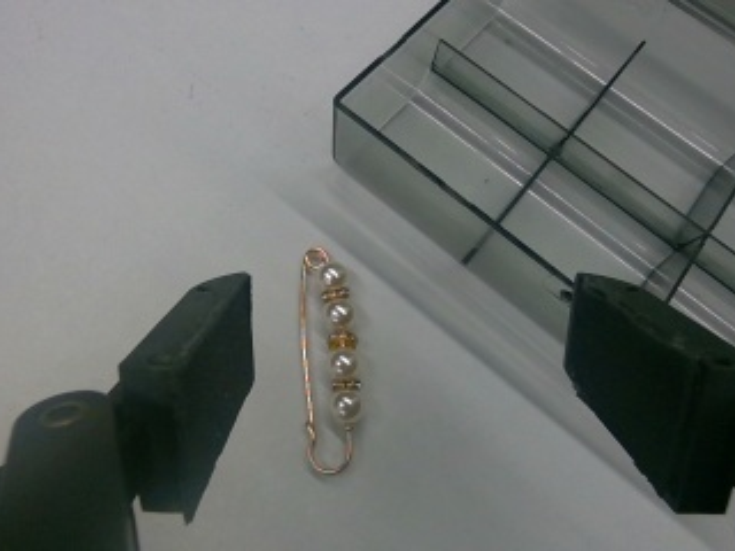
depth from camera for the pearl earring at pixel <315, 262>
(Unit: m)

Approximately 0.180 metres.

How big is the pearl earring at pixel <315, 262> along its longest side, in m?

Approximately 0.075 metres.

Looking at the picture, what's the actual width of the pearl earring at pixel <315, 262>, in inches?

Approximately 0.7 inches.

